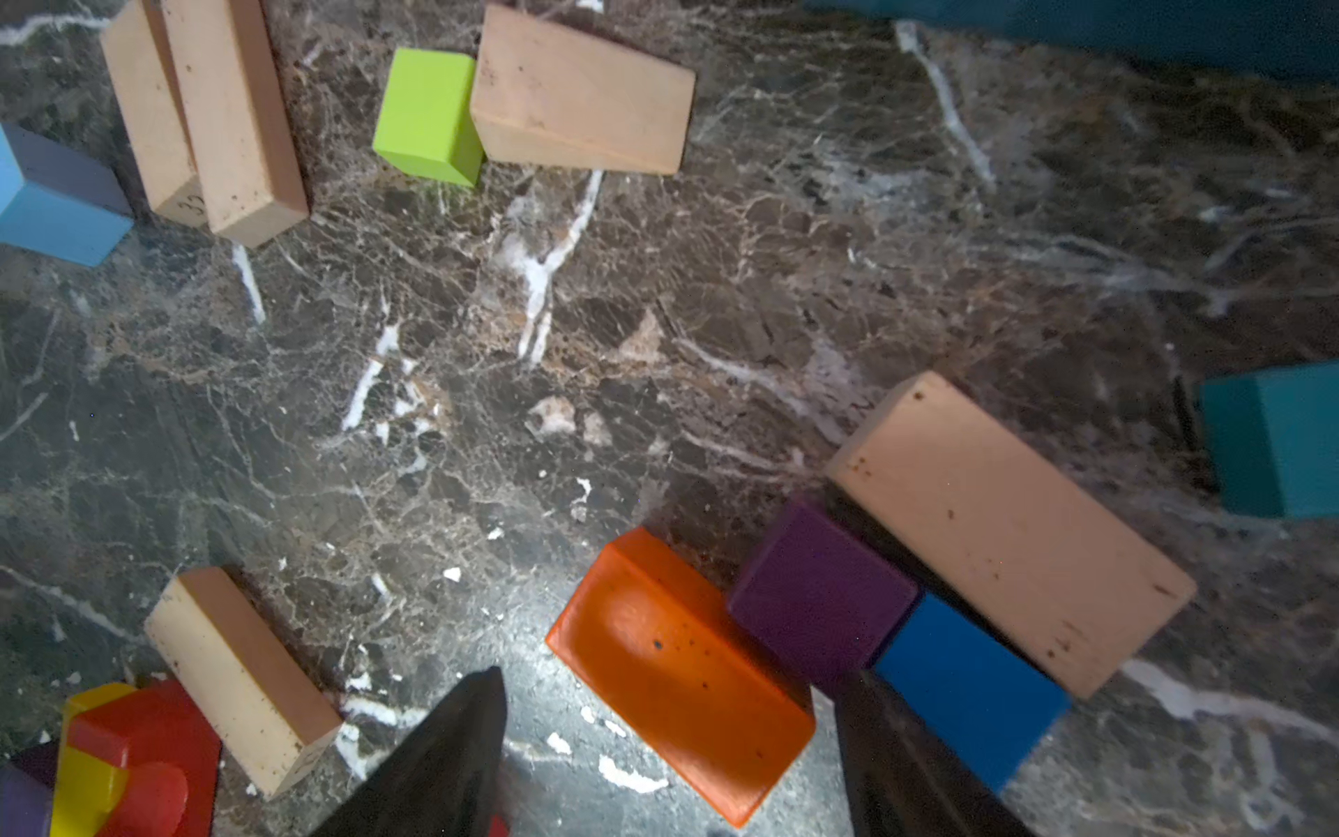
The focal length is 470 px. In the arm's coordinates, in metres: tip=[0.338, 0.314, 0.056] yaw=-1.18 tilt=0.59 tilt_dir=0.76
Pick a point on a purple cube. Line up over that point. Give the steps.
Purple cube: pixel (820, 600)
Going straight down, the gripper lands at: (680, 670)
Gap right in the picture ≈ 0.032 m
Gap up in the picture ≈ 0.017 m
Picture right, in the arm's axes = (cos(yaw), sin(yaw)) = (cos(-1.18), sin(-1.18)) = (0.381, -0.925)
Picture up, in the arm's axes = (-sin(yaw), cos(yaw)) = (0.925, 0.381)
Move = gap right × picture right + gap up × picture up = 0.032 × (0.381, -0.925) + 0.017 × (0.925, 0.381) = (0.028, -0.023) m
Goal = tip + move = (0.338, 0.314) + (0.028, -0.023) = (0.366, 0.291) m
Distance to move = √(0.028² + (-0.023)²) = 0.036 m
Already lined up (within 0.02 m)? 0.036 ≥ 0.02, so no
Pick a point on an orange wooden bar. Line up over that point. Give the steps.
Orange wooden bar: pixel (648, 637)
Going straight down, the gripper lands at: (680, 670)
Gap right in the picture ≈ -0.007 m
Gap up in the picture ≈ 0.006 m
Picture right, in the arm's axes = (cos(yaw), sin(yaw)) = (cos(-1.18), sin(-1.18)) = (0.381, -0.925)
Picture up, in the arm's axes = (-sin(yaw), cos(yaw)) = (0.925, 0.381)
Move = gap right × picture right + gap up × picture up = -0.007 × (0.381, -0.925) + 0.006 × (0.925, 0.381) = (0.003, 0.009) m
Goal = tip + move = (0.338, 0.314) + (0.003, 0.009) = (0.341, 0.323) m
Distance to move = √(0.003² + 0.009²) = 0.009 m
Already lined up (within 0.02 m)? 0.009 < 0.02, so yes
